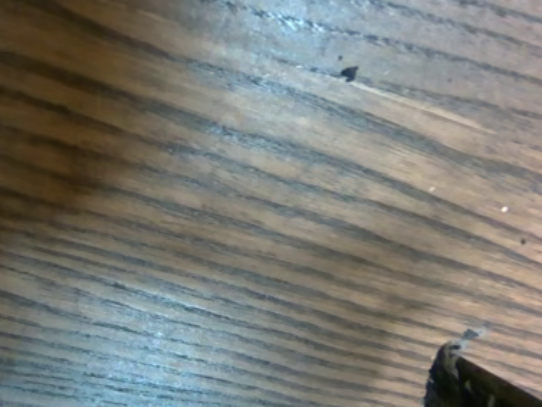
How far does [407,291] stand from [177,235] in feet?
0.178

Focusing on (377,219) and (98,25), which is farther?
(377,219)

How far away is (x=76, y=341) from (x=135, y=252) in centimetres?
2.4

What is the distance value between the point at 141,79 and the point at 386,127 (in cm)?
4.8

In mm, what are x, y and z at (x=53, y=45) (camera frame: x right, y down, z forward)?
(-37, -27, 76)

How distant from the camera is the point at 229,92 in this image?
0.283 feet

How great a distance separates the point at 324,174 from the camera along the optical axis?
9.6 cm

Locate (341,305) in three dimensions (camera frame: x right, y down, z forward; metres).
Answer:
(0.015, 0.023, 0.107)

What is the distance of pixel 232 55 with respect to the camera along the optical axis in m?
0.084

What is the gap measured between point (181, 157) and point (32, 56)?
3.1 centimetres

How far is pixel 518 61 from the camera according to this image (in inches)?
3.93

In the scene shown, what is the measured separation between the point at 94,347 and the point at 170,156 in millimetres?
44

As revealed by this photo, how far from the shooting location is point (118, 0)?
76 mm

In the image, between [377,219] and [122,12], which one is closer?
[122,12]

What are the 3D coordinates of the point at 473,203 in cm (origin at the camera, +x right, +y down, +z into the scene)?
(4.3, 0.0, 10.8)

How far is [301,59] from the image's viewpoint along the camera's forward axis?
8.8 centimetres

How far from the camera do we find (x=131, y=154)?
8.5 centimetres

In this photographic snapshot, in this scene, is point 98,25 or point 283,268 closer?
point 98,25

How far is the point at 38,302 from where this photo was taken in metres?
0.089

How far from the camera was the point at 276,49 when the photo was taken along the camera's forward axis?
0.282 ft

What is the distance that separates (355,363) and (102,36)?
0.090m
